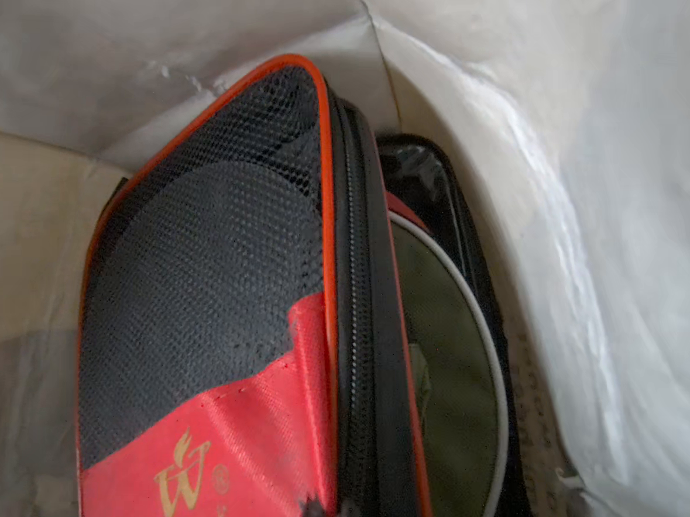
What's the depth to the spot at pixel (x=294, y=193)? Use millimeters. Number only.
126
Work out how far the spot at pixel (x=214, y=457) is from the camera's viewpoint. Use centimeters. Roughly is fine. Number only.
13
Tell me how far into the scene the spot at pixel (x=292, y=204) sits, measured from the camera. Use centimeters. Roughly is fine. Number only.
13
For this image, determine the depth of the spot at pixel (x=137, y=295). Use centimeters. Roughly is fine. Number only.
17
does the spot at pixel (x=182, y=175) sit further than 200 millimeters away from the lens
no
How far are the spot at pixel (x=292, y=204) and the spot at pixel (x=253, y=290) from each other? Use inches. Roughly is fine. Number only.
1
